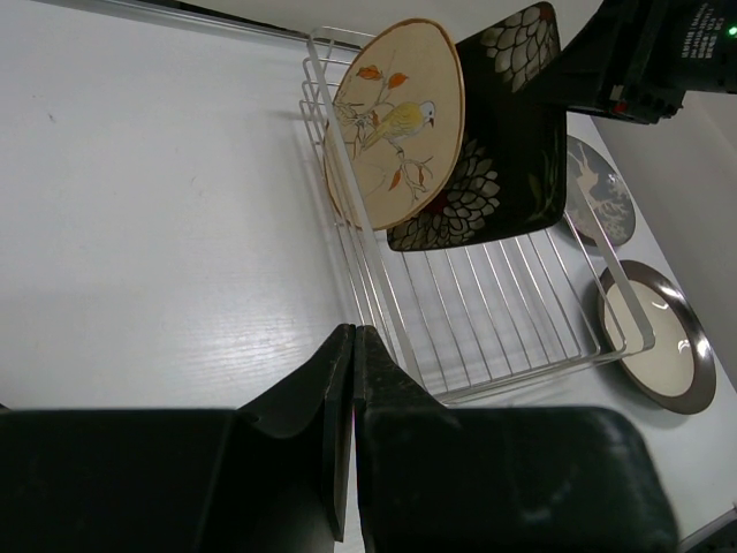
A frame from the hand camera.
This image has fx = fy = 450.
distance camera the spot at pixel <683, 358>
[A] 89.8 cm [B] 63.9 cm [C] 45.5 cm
[B] 63.9 cm
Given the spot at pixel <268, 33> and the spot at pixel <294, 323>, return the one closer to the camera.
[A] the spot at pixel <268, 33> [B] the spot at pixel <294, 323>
[B] the spot at pixel <294, 323>
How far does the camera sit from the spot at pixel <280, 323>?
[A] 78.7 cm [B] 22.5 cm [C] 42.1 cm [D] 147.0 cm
[C] 42.1 cm
